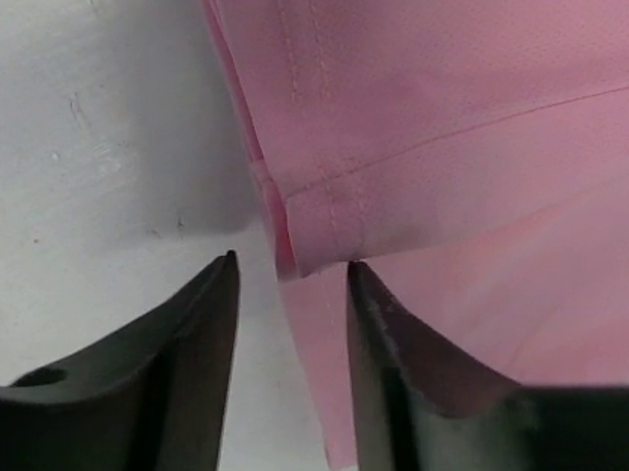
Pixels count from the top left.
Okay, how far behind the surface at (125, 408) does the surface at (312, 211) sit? By about 7.5 centimeters.
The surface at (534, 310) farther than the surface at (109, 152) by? I'd say 4.7 centimeters.
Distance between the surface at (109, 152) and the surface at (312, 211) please Approximately 5.3 centimeters.
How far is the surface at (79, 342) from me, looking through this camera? The camera is 17.7 centimeters from the surface at (79, 342).
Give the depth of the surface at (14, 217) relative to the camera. 15.1 centimeters from the camera.
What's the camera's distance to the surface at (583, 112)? Close to 14.5 centimeters.
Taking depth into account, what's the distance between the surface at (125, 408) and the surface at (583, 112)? I'd say 12.8 centimeters.
